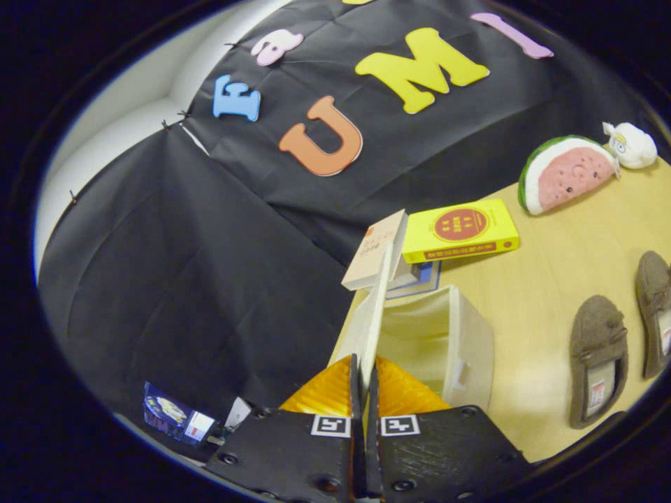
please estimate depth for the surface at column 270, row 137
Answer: Roughly 915 mm.
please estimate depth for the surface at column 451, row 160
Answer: Roughly 640 mm.
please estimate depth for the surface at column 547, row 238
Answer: Roughly 307 mm.
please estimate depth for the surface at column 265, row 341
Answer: Roughly 938 mm.
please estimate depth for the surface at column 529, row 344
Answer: Roughly 214 mm.
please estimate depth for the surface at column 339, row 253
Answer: Roughly 1152 mm.
